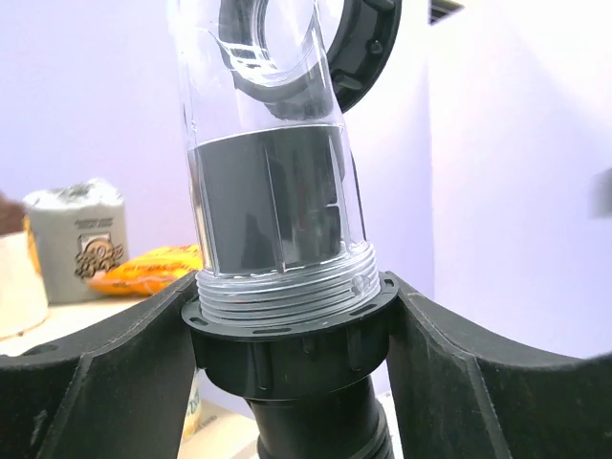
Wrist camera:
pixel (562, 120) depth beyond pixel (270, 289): 62.1cm
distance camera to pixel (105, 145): 61.2cm
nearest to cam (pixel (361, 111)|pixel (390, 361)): pixel (390, 361)
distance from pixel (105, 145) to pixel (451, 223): 80.1cm
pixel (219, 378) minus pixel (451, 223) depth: -86.7cm
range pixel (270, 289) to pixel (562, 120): 83.3cm
